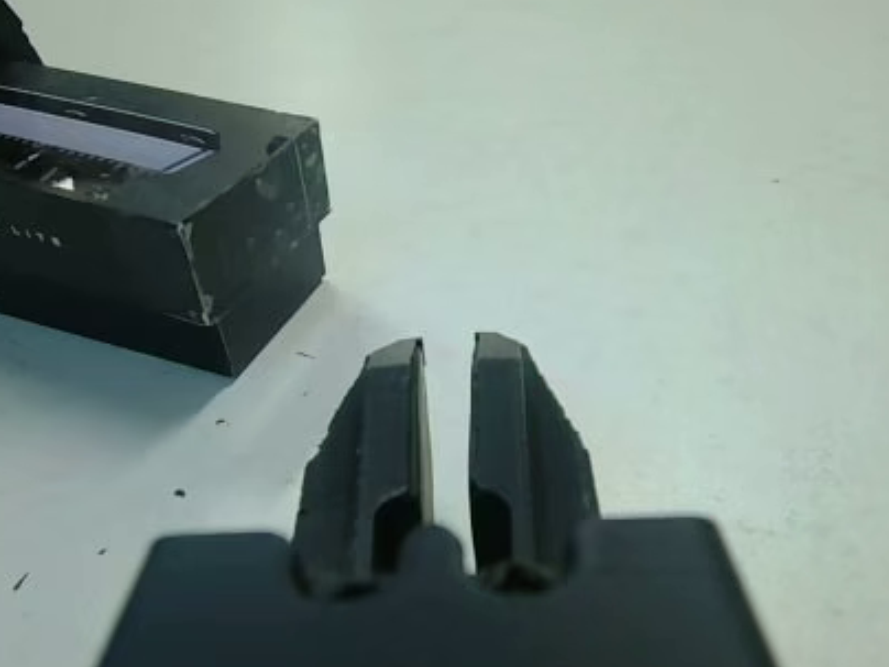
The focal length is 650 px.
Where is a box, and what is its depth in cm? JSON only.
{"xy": [106, 210], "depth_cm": 13.7}
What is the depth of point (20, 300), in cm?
17.0
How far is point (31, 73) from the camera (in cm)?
18.1
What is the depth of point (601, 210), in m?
0.226
